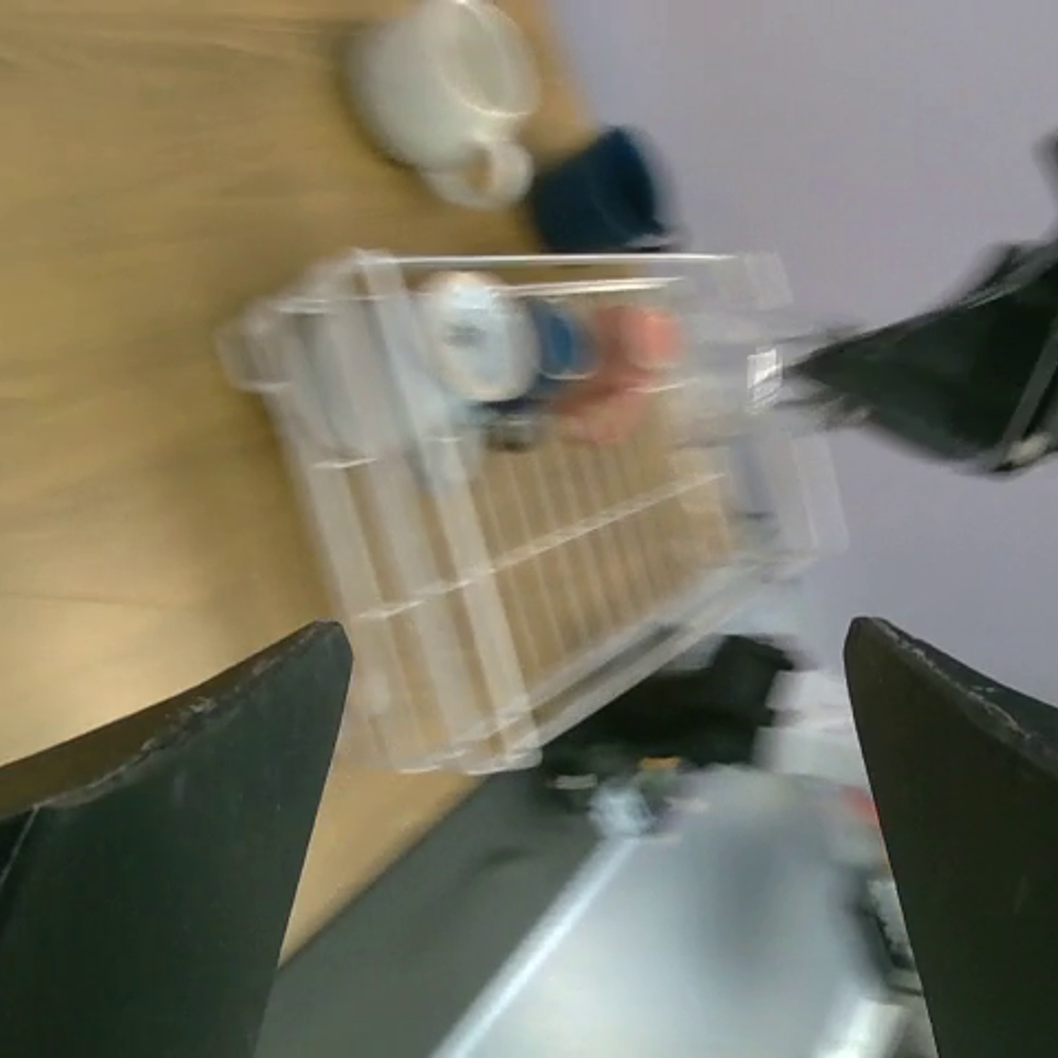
[request] Width across the blue cup at (594,203), please. Answer in cm.
[reply] About 10.4 cm.
[request] Depth comparison between the mug at (444,82) and the rack: which is farther?
[reply] The rack.
